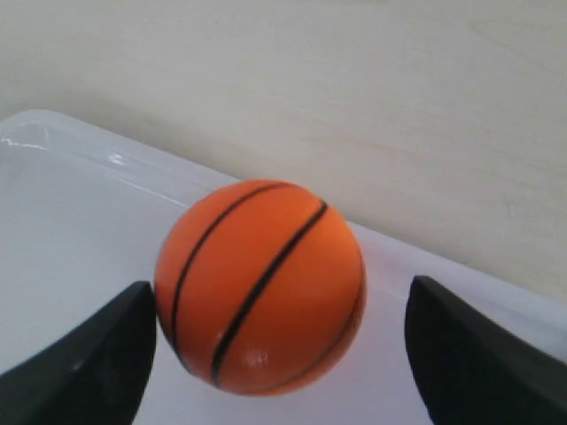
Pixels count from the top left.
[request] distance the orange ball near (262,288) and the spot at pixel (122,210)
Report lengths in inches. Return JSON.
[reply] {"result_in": 4.1}
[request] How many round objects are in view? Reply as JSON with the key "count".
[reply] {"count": 1}
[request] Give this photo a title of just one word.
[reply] Basketball
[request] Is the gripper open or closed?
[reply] The gripper is open.
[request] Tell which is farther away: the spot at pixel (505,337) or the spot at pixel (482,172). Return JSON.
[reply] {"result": "spot at pixel (482,172)"}
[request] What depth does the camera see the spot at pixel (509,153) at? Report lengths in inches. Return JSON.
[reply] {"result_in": 6.0}
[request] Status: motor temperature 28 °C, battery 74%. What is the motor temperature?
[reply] The motor temperature is 28 °C.
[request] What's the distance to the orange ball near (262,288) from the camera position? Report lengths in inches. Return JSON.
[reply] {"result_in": 3.6}
